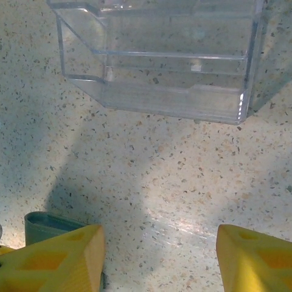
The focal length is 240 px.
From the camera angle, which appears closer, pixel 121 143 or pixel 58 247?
pixel 58 247

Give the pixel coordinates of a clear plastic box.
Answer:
(156,61)

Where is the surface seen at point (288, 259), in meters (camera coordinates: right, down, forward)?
(0.042, 0.033, 0.067)

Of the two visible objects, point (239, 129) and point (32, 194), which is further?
point (32, 194)

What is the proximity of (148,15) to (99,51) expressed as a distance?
0.044 m

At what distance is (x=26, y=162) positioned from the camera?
0.229 m

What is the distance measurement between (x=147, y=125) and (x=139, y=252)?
0.104 meters

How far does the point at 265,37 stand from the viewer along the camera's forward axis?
0.446 feet

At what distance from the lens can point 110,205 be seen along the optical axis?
7.82 inches

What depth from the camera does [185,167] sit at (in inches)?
6.61

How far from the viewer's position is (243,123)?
0.486ft

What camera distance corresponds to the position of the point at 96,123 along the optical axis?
0.192 metres

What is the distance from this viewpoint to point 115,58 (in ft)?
0.577

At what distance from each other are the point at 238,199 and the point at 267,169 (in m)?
0.028

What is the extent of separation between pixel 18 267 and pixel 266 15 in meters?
0.165

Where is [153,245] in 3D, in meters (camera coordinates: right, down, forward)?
(0.006, 0.079, 0.189)

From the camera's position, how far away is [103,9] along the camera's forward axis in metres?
0.174

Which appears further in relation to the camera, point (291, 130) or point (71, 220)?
point (71, 220)
